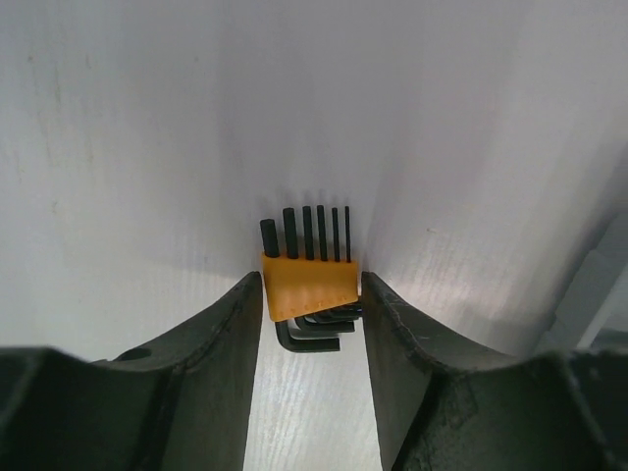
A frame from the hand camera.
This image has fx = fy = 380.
[INFO] est. distance the spot at column 171, row 402 to the spot at column 35, row 152 (cm): 12.4
[INFO] the spot at column 607, row 113 / the spot at column 271, row 186 distance (cm): 11.3
[INFO] distance from camera to the spot at column 35, row 152 (cm): 13.4
